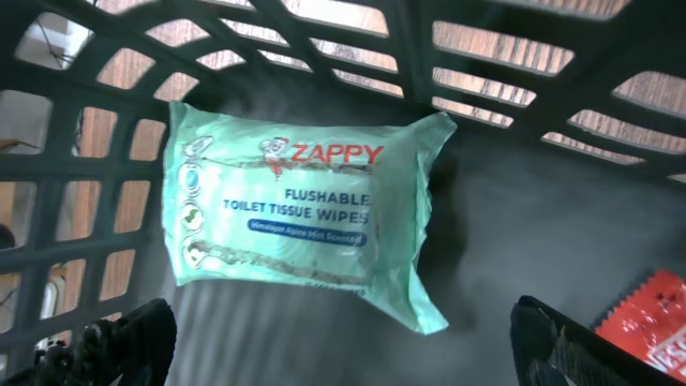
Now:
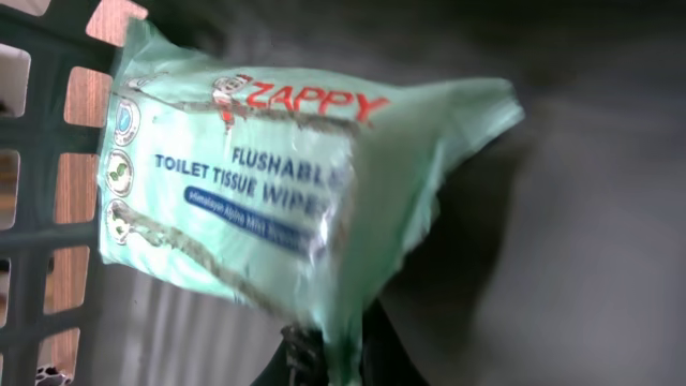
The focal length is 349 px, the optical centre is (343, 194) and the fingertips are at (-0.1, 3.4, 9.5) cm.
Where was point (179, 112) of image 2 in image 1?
[237, 168]
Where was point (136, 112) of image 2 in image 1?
[201, 172]
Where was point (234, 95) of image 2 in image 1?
[281, 155]
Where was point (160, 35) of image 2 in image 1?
[195, 110]
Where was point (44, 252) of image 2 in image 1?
[106, 254]
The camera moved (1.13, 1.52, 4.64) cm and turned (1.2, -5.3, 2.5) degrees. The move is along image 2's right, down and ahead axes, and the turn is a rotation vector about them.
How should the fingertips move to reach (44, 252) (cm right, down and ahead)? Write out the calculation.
Same point in image 1: (106, 254)
Lens distortion: small
Corrected for the turn = (106, 254) rotated by (-1.2, 5.3, -2.5) degrees = (152, 267)
Shift in x = 152 - 44 = 108 px
Pixels from centre = 152 - 343 = -191 px
Depth = (focal length * move right - pixels from centre * move ahead) / shift = (349 * 1.13 - (-191) * 4.64) / 108 = (394.37 - (-886.24)) / 108 = 1280.61 / 108 = 11.9 cm
Right of the camera: about -10.4 cm
Down from the camera: about 2.0 cm
From the fingertips = (right, down, depth) - fingertips = (-10.4, 2.0, 11.9) - (-0.1, 3.4, 9.5) = (-10.3, -1.4, 2.4) cm
If I closed now, would that point be between the fingertips? no
